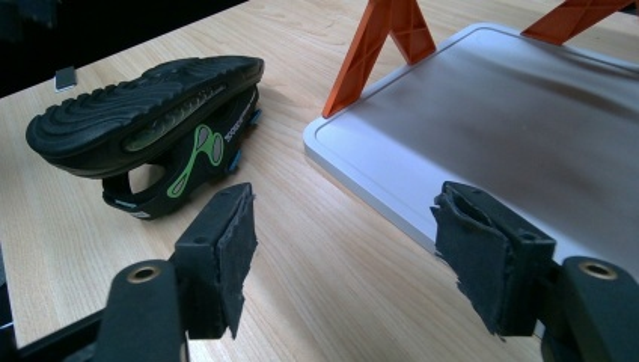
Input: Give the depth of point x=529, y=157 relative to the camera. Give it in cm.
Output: 22.6
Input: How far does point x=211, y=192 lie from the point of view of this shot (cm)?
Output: 24.5
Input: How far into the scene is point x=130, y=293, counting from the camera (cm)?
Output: 5.9
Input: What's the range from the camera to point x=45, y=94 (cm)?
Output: 36.4
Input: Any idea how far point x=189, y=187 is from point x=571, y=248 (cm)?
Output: 23.6
